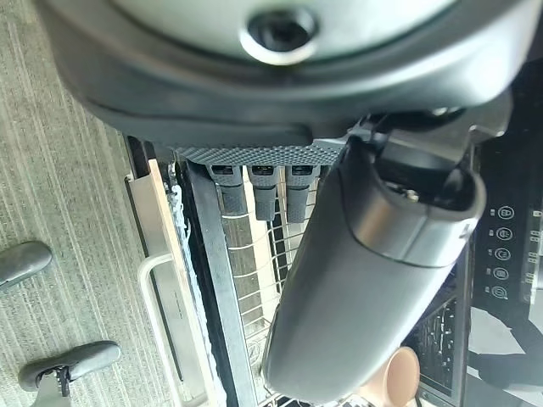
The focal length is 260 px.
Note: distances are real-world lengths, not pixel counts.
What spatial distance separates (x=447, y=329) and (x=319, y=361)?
1.376ft

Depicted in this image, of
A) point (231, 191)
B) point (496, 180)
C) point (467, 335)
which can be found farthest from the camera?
point (467, 335)

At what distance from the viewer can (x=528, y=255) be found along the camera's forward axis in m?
0.279

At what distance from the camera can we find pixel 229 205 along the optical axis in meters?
0.156

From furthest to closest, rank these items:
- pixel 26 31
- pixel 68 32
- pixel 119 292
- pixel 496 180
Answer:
1. pixel 119 292
2. pixel 26 31
3. pixel 496 180
4. pixel 68 32

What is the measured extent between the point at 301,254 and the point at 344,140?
0.031m

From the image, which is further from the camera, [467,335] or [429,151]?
[467,335]

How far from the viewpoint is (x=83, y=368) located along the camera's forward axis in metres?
0.599

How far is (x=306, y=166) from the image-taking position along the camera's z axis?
0.437ft

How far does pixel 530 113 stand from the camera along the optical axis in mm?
248

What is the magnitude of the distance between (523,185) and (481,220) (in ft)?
0.194

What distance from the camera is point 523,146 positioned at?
259 millimetres

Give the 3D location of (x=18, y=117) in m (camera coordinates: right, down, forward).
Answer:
(-0.502, -0.182, 0.482)

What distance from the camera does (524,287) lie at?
288mm

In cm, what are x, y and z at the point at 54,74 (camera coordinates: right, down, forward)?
(-44.8, -27.4, 50.2)

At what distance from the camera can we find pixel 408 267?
0.179ft

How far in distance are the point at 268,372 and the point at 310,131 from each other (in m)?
0.072

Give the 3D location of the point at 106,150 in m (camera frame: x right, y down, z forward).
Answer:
(-0.387, -0.138, 0.568)

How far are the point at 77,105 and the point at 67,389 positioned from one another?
0.607 metres

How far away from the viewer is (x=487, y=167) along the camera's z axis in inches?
11.50

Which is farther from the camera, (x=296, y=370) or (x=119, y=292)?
(x=119, y=292)
